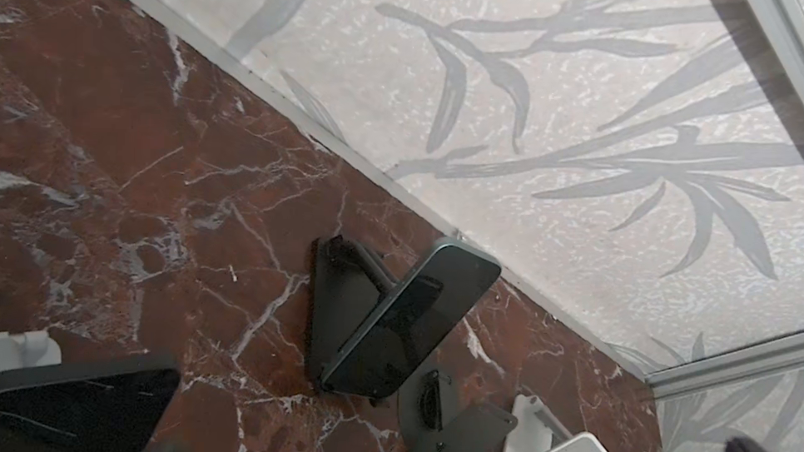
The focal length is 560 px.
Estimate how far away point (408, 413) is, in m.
0.491
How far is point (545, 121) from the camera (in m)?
0.573
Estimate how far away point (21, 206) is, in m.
0.331
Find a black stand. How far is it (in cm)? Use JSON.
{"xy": [449, 438], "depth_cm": 46.1}
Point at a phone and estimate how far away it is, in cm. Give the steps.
Position in the image: (449, 282)
Opposite edges: (346, 393), (473, 249)
Size in the image = sqrt((473 - 346)**2 + (393 - 249)**2) = 192 px
True size ~ 14.7 cm
Depth = focal length * true size / size in the image = 560 * 14.7 / 192 = 42.9 cm
